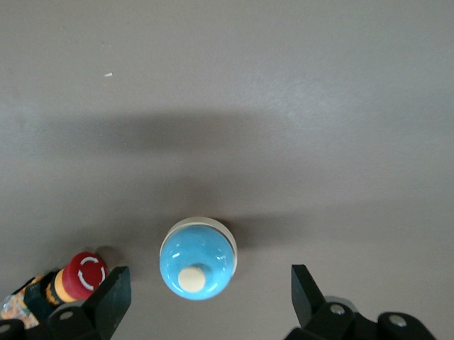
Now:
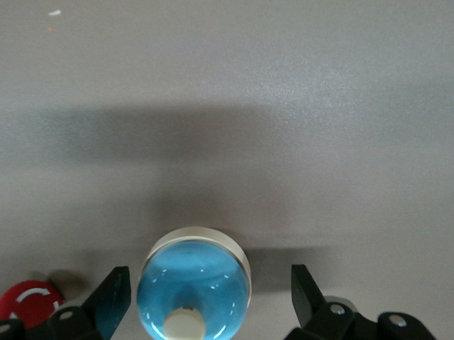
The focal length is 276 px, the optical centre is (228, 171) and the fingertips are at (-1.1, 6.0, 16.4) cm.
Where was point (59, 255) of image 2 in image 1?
[103, 235]
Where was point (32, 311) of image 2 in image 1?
[89, 272]
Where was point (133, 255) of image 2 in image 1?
[156, 234]
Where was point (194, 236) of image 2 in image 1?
[198, 221]
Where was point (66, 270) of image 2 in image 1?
[108, 246]
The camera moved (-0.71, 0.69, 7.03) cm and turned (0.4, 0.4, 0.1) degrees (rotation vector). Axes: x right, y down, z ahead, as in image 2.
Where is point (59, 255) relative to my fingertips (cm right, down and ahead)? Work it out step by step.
In image 1: (103, 235)
Lens distortion: small
With the camera's turn undone = (103, 235) rotated by (-0.4, -0.4, -0.1) degrees = (101, 237)
Shift in x = 101 − 59 = 42 px
Pixels from centre = 101 − 228 = -127 px
Depth = (focal length × move right − pixels from centre × move ahead) / shift = (276 × (-0.71) − (-127) × 7.03) / 42 = (-195.96 − (-892.81)) / 42 = 696.85 / 42 = 16.6 cm
Right of the camera ≈ -10.3 cm
Down from the camera ≈ 5.2 cm
From the fingertips = (right, down, depth) − fingertips = (-10.3, 5.2, 16.6) − (-1.1, 6.0, 16.4) = (-9.2, -0.8, 0.2) cm
Between the fingers? no
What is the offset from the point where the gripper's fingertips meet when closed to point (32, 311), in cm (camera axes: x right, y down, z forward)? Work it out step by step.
In image 1: (89, 272)
Lens distortion: small
With the camera's turn undone = (89, 272) rotated by (-0.4, -0.4, -0.1) degrees = (86, 275)
Shift in x = 86 − 32 = 54 px
Pixels from centre = 86 − 228 = -142 px
Depth = (focal length × move right − pixels from centre × move ahead) / shift = (276 × (-0.71) − (-142) × 7.03) / 54 = (-195.96 − (-998.26)) / 54 = 802.3 / 54 = 14.9 cm
Right of the camera ≈ -10.7 cm
Down from the camera ≈ 7.7 cm
From the fingertips = (right, down, depth) − fingertips = (-10.7, 7.7, 14.9) − (-1.1, 6.0, 16.4) = (-9.6, 1.7, -1.5) cm
Between the fingers? no
